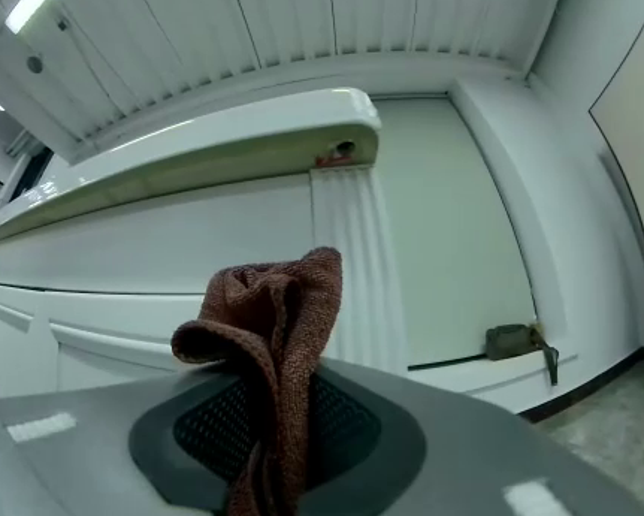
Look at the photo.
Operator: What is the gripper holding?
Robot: A brown cloth.
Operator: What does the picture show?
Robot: A wide-angle view from a gripper holding a brown cloth in front of white cabinetry with a fluted post, with a pale panel, white walls and a grey floor beyond.
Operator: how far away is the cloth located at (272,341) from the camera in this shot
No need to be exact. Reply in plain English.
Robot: The cloth located at (272,341) has a depth from the camera of 0.1 metres.
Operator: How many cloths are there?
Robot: There is one cloth.
